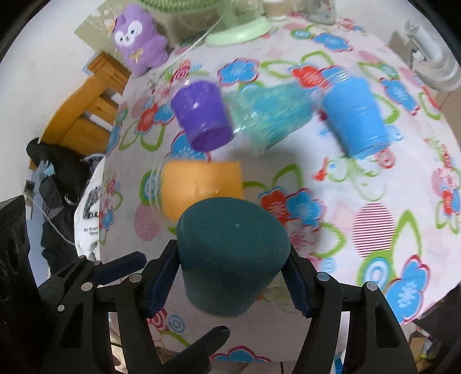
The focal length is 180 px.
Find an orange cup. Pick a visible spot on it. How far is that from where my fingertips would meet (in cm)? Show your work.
Where the fingertips would meet: at (230, 245), depth ≈ 12.9 cm
Orange cup: at (199, 189), depth ≈ 15.0 cm
Forward = object depth - fingertip depth = 15.0 - 12.9 = 2.1 cm
Right of the fingertips ≈ -2.7 cm
Down from the fingertips ≈ -4.2 cm
Distance = √(forward² + right² + down²) = √(2.1² + (-2.7)² + (-4.2)²) = 5.4 cm
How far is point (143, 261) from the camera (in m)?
0.147
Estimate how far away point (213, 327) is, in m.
0.172
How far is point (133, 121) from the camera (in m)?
0.314
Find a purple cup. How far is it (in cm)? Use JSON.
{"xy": [201, 118], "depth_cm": 17.8}
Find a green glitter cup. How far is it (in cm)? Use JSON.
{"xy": [270, 118], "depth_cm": 14.7}
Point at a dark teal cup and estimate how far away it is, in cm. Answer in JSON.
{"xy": [230, 253], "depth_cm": 8.0}
